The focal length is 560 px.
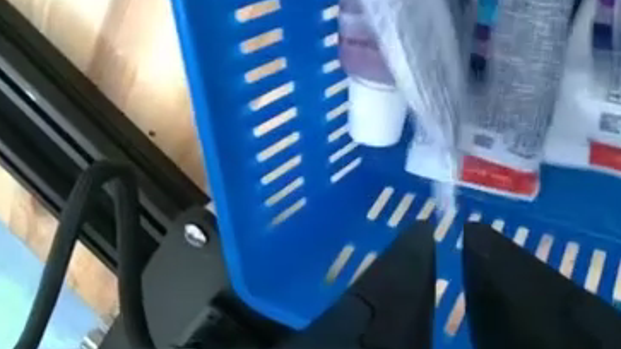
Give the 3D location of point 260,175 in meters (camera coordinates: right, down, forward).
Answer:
(-0.011, 0.000, 0.136)

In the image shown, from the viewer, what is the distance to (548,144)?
0.132m

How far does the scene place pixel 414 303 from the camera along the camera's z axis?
0.071 meters

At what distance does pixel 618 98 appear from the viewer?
111 mm

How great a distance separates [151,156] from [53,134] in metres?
0.045

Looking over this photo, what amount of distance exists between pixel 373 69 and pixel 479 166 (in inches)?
1.53

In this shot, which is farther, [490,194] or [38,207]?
[38,207]

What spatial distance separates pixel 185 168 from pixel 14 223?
186 millimetres

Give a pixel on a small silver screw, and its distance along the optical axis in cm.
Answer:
(195, 235), 22.5 cm

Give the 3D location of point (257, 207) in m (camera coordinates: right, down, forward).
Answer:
(-0.012, 0.008, 0.138)

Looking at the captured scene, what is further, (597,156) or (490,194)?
(490,194)

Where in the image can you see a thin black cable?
[67,230]

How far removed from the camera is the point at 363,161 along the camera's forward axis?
164 mm

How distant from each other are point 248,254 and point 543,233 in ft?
0.262

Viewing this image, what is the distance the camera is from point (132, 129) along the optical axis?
0.792ft

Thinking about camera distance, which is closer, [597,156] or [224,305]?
[597,156]

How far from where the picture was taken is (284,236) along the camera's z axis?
150 mm

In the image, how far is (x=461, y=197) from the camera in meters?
0.158

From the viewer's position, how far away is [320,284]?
5.89 inches
